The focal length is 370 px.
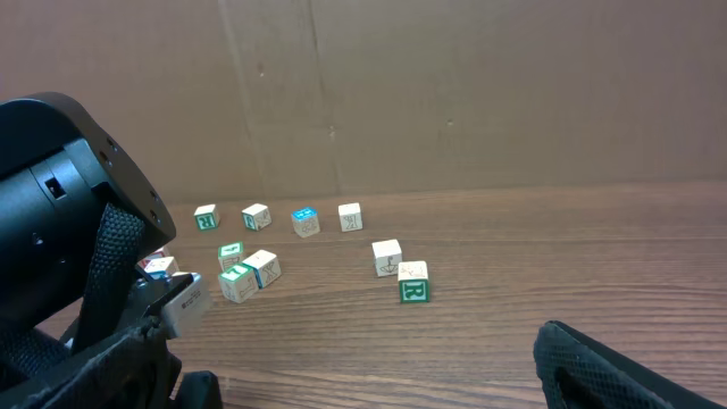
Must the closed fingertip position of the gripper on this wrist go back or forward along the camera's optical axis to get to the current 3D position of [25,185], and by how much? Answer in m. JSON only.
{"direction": "forward", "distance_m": 0.026}

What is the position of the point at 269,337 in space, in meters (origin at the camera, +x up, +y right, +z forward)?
(-0.133, -0.089, 0.361)

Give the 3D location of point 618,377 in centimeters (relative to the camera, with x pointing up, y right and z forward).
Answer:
(-3.2, 4.7, 6.7)

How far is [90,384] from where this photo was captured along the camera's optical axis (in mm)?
66

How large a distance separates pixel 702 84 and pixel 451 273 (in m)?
0.445

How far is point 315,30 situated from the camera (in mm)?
555

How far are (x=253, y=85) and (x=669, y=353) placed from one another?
61.3 centimetres

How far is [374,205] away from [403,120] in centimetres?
14.3

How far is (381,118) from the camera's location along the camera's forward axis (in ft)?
1.952

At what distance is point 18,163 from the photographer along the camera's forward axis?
0.397ft

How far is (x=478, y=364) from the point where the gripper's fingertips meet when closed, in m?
0.249

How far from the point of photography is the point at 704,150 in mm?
532

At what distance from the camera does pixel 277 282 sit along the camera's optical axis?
443 mm

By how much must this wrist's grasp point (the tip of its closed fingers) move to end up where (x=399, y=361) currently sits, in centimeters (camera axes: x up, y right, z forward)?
(-10.1, 3.4, 22.0)

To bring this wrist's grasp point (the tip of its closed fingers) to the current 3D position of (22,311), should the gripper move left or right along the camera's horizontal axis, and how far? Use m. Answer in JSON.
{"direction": "left", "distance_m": 0.117}

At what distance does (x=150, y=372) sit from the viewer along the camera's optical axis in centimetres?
8.4

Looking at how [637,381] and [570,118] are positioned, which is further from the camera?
[570,118]

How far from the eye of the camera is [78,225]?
5.02 inches

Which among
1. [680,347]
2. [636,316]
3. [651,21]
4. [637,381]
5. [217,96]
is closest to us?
[637,381]

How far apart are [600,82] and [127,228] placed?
0.603 metres

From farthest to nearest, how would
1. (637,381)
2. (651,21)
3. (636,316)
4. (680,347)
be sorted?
(651,21)
(636,316)
(680,347)
(637,381)

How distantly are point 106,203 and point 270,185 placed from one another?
1.828 ft

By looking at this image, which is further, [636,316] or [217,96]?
[217,96]

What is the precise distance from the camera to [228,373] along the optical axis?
0.326 m

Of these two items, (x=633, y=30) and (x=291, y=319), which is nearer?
(x=291, y=319)

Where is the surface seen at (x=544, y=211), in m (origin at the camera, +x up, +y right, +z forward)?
(-0.013, 0.258, 0.514)

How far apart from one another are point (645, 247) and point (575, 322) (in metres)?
0.165
